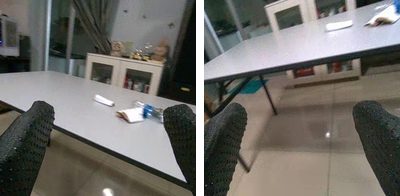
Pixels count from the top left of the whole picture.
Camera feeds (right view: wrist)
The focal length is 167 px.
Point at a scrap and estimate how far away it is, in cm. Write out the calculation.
Pixel: (338, 25)
Edge pixels: (325, 28), (352, 22)
Size in pixels = √((352 - 325)² + (28 - 22)²) = 28 px
Actual size ≈ 10.4 cm
Distance from the camera = focal length · actual size / size in pixels = 167 · 10.4 / 28 = 62.0 cm
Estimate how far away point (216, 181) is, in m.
0.065
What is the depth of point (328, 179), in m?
0.879
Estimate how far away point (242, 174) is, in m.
1.072
